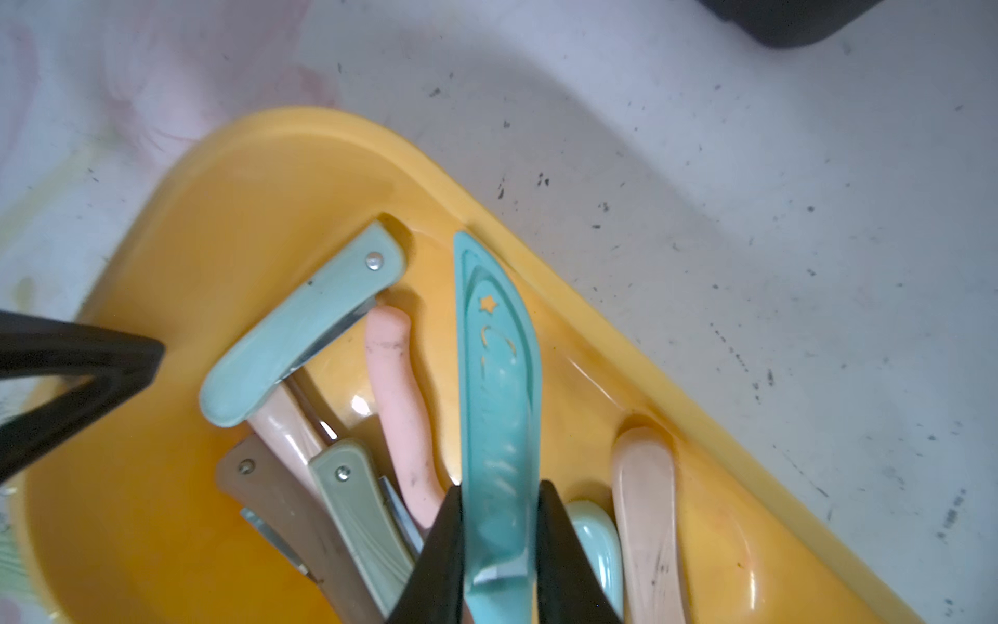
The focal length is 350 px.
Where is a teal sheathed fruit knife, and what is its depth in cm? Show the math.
Location: (494, 367)
Edge pixels: (460, 429), (539, 426)
Size in pixels = √((539 - 460)² + (429 - 426)²) = 79 px
True size ≈ 1.9 cm
Depth = focal length · true size / size in pixels = 350 · 1.9 / 79 = 8.4 cm
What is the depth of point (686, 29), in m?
0.126
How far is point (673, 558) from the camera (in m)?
0.132
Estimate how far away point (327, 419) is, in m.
0.151
